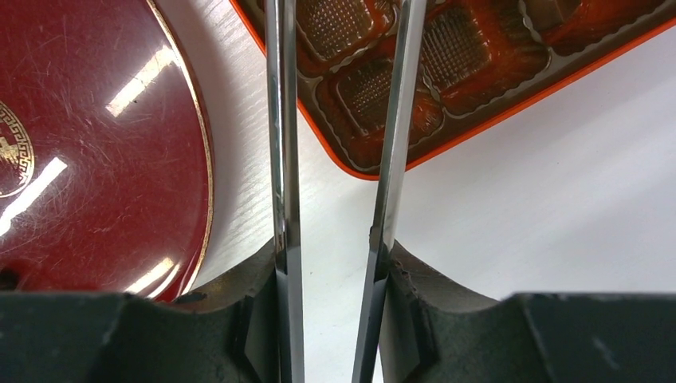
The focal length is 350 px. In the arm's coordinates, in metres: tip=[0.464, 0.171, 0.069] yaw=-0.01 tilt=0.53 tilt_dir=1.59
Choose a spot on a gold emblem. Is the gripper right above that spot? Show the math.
Gold emblem: pixel (17, 159)
Spot straight below the gripper: (335, 187)
Gap right in the image ≈ -0.188 m
Gap up in the image ≈ 0.016 m
Image right, in the arm's axes = (cos(yaw), sin(yaw)) = (cos(-0.01), sin(-0.01)) = (1.000, -0.010)
Image up, in the arm's axes = (-sin(yaw), cos(yaw)) = (0.010, 1.000)
Move = gap right × image right + gap up × image up = -0.188 × (1.000, -0.010) + 0.016 × (0.010, 1.000) = (-0.188, 0.018) m
Goal = tip + move = (0.464, 0.171) + (-0.188, 0.018) = (0.276, 0.189) m
Length of the move = √((-0.188)² + 0.018²) = 0.189 m
Lined up (within 0.02 m)? 0.189 ≥ 0.02, so no
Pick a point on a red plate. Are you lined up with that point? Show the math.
Red plate: pixel (106, 195)
Spot straight below the gripper: (335, 187)
Gap right in the image ≈ -0.140 m
Gap up in the image ≈ -0.006 m
Image right, in the arm's axes = (cos(yaw), sin(yaw)) = (cos(-0.01), sin(-0.01)) = (1.000, -0.010)
Image up, in the arm's axes = (-sin(yaw), cos(yaw)) = (0.010, 1.000)
Move = gap right × image right + gap up × image up = -0.140 × (1.000, -0.010) + (-0.006) × (0.010, 1.000) = (-0.140, -0.005) m
Goal = tip + move = (0.464, 0.171) + (-0.140, -0.005) = (0.324, 0.166) m
Length of the move = √((-0.140)² + (-0.005)²) = 0.140 m
Lined up (within 0.02 m)? 0.140 ≥ 0.02, so no
